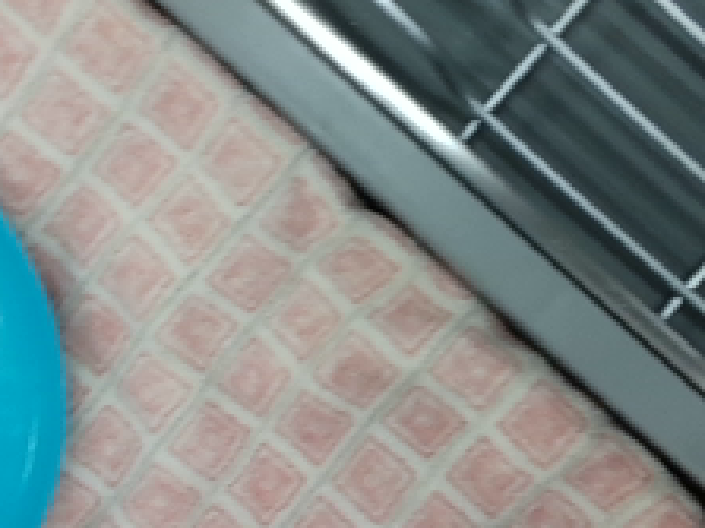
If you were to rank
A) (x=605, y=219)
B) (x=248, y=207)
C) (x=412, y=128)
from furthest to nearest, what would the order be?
1. (x=605, y=219)
2. (x=248, y=207)
3. (x=412, y=128)

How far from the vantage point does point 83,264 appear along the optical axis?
266mm

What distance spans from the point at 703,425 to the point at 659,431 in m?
0.011

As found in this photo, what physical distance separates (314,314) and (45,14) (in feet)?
0.342

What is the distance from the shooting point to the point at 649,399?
23.6 cm

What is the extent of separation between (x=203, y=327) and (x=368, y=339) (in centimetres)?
4.5

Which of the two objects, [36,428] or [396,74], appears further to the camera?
[396,74]

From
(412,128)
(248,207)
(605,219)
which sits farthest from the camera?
(605,219)

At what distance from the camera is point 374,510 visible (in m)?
0.264

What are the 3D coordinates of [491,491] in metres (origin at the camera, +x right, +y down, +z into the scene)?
(0.038, 0.062, 0.260)

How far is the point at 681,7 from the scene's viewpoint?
0.312 meters

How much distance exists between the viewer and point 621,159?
31.6 cm

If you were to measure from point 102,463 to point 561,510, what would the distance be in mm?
128

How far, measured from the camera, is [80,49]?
252mm

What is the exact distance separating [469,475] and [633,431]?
4.6 cm

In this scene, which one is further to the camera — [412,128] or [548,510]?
[548,510]

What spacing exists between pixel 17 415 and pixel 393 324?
0.105 meters

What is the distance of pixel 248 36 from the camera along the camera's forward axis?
0.766ft

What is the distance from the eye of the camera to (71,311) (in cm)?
26.8

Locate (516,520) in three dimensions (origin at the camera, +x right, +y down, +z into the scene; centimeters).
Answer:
(4.5, 7.0, 26.2)

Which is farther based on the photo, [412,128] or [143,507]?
[143,507]

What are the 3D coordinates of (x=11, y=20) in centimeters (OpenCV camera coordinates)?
(-8.8, -6.3, 25.5)

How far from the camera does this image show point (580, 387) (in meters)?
0.259
